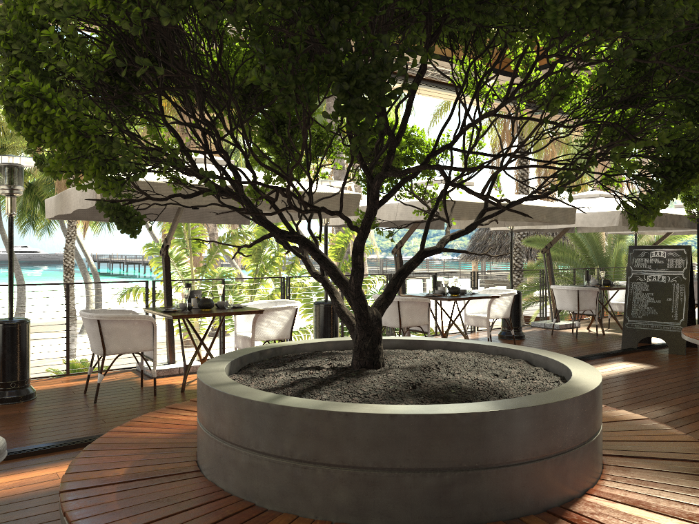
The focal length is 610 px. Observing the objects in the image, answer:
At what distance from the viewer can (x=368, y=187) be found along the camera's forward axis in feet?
7.27

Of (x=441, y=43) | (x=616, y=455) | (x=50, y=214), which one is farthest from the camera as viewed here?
(x=50, y=214)

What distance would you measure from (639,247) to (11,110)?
8.28 m

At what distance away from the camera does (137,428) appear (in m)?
2.77

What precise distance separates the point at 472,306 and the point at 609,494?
662cm

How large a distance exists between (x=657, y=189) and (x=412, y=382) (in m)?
1.05

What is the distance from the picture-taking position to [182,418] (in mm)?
2939

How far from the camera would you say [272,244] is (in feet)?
48.8

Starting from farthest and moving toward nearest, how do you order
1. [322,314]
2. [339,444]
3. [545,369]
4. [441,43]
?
1. [322,314]
2. [441,43]
3. [545,369]
4. [339,444]

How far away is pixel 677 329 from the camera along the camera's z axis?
7.84 meters

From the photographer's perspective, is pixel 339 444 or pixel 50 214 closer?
pixel 339 444

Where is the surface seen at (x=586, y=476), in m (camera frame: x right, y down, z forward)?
(0.79, 0.71, 2.05)

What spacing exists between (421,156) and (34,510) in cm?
286

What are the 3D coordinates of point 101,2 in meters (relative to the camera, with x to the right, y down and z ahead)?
(-0.54, -0.57, 1.33)

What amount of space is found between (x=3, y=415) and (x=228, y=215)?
3.46 metres

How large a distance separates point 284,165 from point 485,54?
123 cm

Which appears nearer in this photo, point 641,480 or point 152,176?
point 641,480

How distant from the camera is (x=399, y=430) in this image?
178 centimetres

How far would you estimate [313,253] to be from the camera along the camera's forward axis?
8.38ft

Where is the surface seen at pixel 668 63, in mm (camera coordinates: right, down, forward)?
(1002, -622, 1906)

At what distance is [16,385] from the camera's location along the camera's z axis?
17.7 ft

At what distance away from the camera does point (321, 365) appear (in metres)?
2.62

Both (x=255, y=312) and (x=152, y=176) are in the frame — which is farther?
(x=255, y=312)
